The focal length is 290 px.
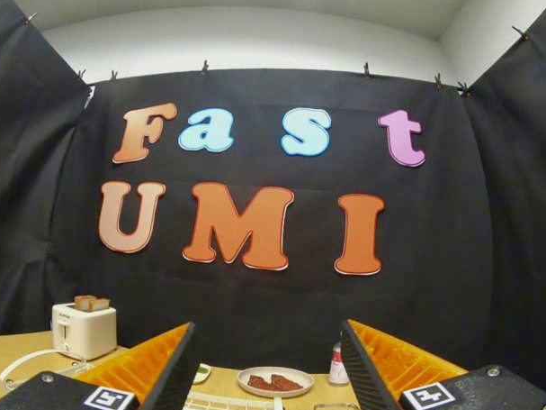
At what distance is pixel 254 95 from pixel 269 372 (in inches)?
46.49

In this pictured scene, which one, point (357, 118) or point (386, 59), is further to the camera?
point (386, 59)

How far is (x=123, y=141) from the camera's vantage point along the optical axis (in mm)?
1110

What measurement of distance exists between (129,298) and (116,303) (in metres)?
0.06

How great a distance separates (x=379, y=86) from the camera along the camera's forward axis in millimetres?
1224

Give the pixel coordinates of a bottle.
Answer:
(338, 364)

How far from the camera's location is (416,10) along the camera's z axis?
1828 millimetres

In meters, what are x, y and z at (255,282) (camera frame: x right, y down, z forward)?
(-0.054, 0.270, 0.869)

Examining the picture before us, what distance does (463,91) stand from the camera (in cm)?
122.8

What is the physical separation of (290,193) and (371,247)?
1.097 feet

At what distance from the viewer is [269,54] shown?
1685mm

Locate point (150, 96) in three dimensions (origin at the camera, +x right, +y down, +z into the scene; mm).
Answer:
(-575, -585, 1220)

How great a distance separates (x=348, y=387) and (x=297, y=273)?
423mm

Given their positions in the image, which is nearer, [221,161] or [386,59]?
[221,161]

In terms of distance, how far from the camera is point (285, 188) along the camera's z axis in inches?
38.85

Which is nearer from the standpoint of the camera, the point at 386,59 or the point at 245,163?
the point at 245,163

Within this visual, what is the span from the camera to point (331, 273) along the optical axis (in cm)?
87.2

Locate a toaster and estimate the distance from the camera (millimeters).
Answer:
[84, 328], 535 millimeters

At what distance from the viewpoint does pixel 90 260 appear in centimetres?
92.0
